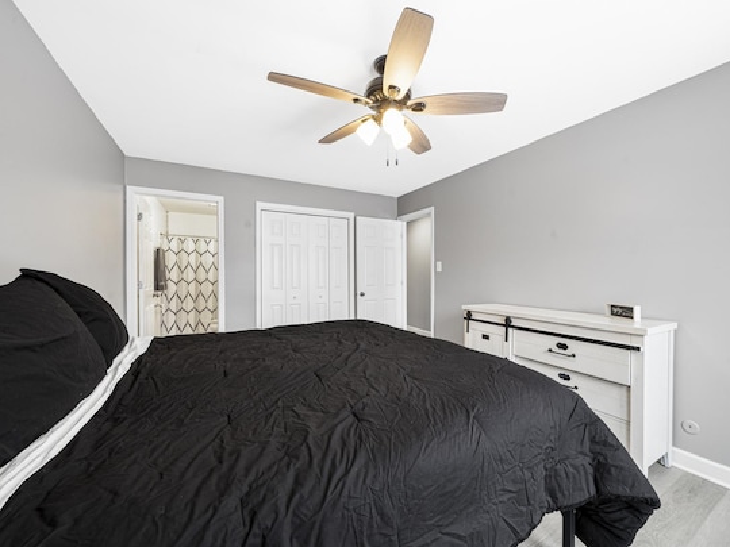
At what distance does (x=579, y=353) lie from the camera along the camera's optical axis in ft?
6.47

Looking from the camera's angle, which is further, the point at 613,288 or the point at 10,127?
the point at 613,288

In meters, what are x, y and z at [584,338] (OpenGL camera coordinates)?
(1.44, -0.42, -1.94)

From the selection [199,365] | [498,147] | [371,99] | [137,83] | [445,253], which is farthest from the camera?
[445,253]

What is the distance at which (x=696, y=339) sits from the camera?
176 cm

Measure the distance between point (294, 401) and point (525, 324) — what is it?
1980 mm

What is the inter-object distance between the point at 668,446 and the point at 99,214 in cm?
432

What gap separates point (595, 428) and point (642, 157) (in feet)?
6.41

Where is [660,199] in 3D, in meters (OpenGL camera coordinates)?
(1.96, 0.49, -1.94)

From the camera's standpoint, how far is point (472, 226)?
3.51 meters

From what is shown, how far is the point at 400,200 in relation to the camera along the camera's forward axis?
15.8ft

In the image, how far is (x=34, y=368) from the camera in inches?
34.1

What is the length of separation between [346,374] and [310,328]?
0.99 m

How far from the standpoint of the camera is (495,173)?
321 centimetres

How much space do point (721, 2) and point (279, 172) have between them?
143 inches

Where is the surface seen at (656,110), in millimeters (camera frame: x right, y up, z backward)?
(1936, 1081, -1951)

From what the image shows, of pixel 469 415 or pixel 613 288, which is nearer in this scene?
pixel 469 415

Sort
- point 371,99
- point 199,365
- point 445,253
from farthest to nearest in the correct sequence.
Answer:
point 445,253 > point 371,99 > point 199,365

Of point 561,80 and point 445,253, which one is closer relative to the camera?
point 561,80

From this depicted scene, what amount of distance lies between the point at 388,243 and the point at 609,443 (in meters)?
3.75

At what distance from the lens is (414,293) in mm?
5408

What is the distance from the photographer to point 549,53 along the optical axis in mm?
1684

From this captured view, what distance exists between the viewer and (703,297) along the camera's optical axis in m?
1.74
